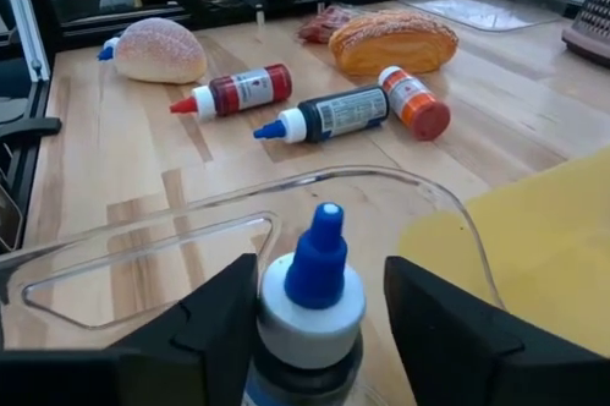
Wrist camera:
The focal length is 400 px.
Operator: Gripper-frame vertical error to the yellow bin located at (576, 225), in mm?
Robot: down by 41
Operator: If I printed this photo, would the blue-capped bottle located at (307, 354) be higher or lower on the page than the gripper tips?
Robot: lower
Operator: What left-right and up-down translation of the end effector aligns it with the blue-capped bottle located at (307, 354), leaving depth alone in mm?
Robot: left by 5 / down by 8
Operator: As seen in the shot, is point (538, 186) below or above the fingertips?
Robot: above
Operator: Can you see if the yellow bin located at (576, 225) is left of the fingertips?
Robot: no
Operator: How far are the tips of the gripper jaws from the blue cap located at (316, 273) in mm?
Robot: 24
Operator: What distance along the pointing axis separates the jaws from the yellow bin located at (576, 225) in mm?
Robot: 125
